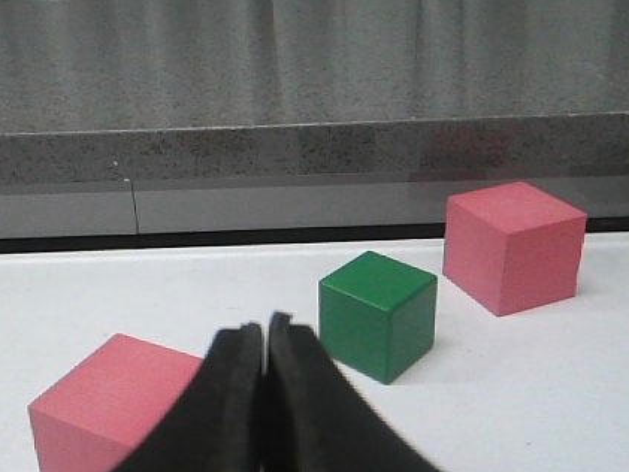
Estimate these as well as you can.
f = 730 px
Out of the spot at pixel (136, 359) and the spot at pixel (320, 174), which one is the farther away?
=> spot at pixel (320, 174)
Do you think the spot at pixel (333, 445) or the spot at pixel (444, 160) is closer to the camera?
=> spot at pixel (333, 445)
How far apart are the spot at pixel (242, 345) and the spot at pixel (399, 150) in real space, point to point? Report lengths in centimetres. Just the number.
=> 43.3
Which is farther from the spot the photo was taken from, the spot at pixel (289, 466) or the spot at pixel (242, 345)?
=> spot at pixel (242, 345)
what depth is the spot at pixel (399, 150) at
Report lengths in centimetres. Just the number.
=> 53.6
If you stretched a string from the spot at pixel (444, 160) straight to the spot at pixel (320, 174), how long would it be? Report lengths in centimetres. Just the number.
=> 9.1
